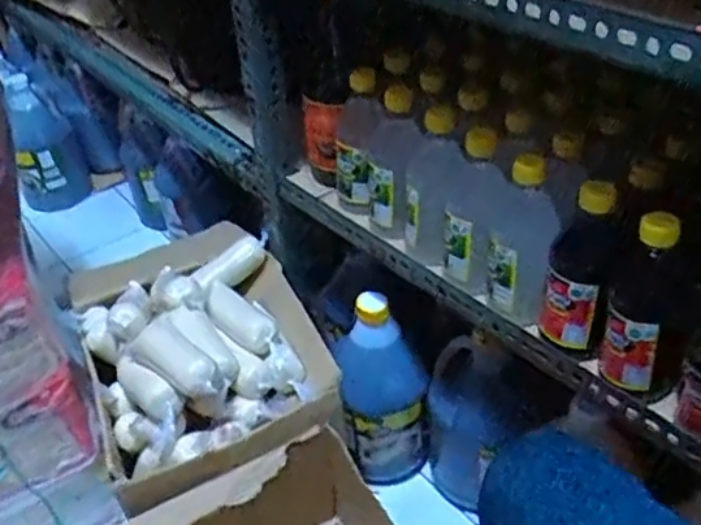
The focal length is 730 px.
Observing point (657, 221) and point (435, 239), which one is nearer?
point (657, 221)

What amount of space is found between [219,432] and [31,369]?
0.227m

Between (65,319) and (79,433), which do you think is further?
(65,319)

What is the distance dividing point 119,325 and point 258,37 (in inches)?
15.30

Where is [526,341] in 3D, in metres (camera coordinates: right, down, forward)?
(0.167, 0.075, 0.695)

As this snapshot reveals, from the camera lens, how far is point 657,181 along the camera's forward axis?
1.898 ft

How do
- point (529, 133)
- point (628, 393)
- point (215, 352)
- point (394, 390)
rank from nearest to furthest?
point (628, 393)
point (529, 133)
point (215, 352)
point (394, 390)

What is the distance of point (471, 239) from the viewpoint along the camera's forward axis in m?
0.718

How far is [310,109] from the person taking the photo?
0.909 meters

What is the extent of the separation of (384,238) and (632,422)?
33.5 cm

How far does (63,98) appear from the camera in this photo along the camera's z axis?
1648 mm

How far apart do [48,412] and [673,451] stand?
0.677m

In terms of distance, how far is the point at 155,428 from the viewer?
32.92 inches

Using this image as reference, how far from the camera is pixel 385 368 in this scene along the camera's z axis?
3.056 ft

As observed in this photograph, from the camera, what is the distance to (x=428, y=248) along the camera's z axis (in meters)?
0.774

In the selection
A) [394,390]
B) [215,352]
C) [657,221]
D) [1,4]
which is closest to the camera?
[657,221]

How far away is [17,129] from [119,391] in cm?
88.1

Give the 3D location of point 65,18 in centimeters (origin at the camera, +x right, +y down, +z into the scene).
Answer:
(-61.6, -52.8, 159.0)

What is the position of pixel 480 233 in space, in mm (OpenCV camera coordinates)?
(125, -28, 705)

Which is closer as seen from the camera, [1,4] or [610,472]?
[610,472]

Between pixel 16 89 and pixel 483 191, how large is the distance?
124.8cm

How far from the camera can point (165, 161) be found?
54.74 inches

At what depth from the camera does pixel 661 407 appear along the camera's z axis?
2.049 feet
